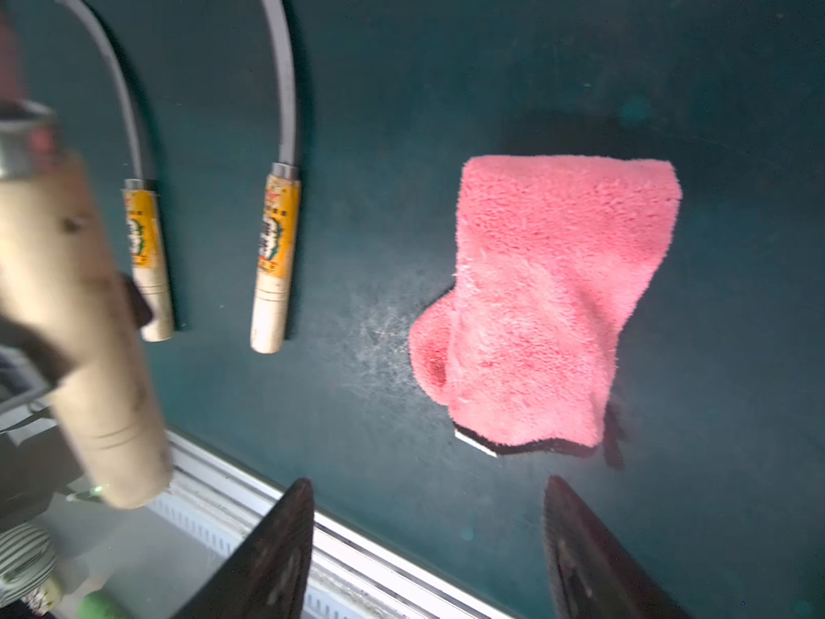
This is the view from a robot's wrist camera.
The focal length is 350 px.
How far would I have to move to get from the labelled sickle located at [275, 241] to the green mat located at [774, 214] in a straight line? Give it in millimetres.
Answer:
282
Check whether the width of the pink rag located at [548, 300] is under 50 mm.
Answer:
no
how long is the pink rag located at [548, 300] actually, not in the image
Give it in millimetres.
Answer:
142
